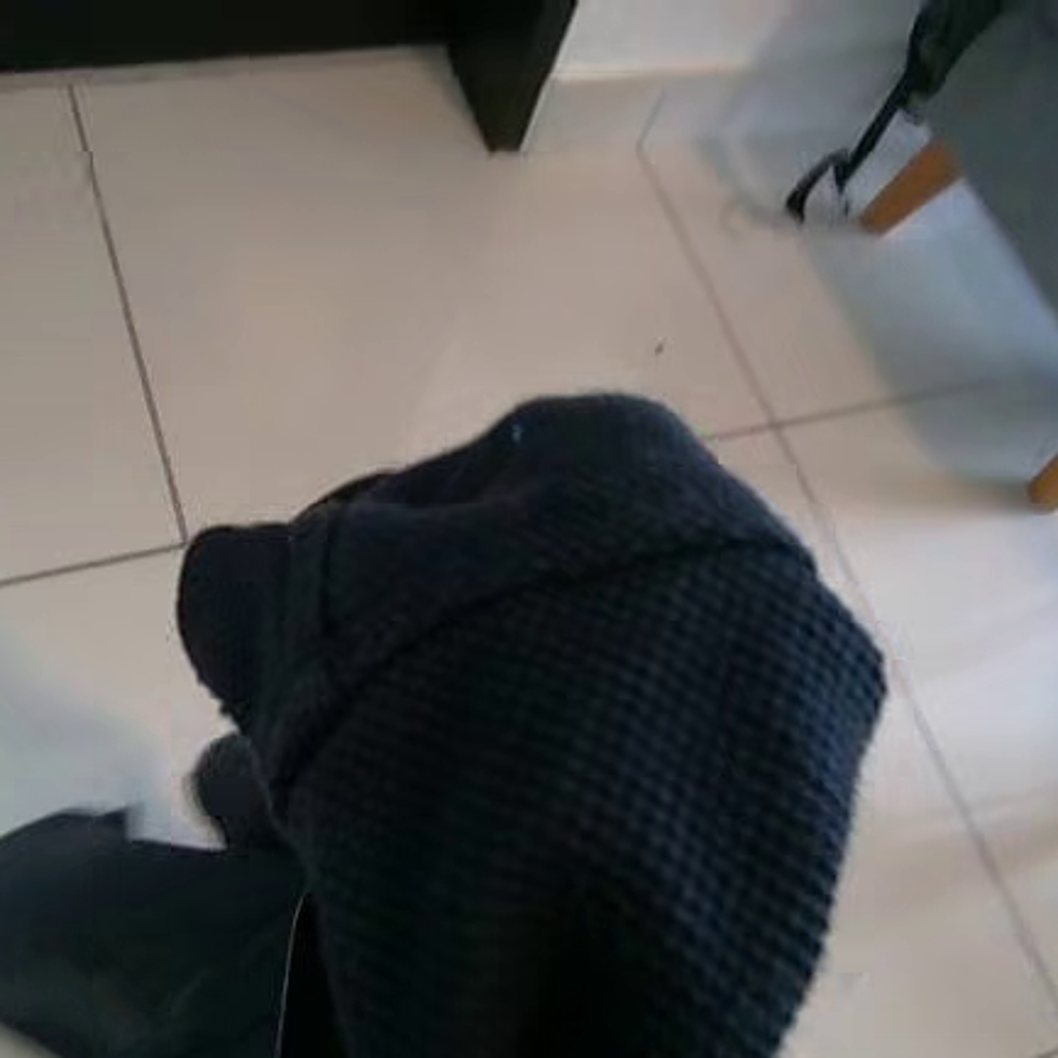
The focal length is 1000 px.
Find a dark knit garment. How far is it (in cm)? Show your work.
Position in the image: (555, 697)
Edges: (308, 886), (881, 697)
Apparent size = √((881 - 308)² + (886 - 697)²) = 603 px
Actual size ≈ 4.1 cm
Distance = focal length × actual size / apparent size = 1000 × 4.1 / 603 = 6.8 cm
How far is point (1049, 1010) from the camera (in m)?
0.802
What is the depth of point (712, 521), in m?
0.066
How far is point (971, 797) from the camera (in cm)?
84.4
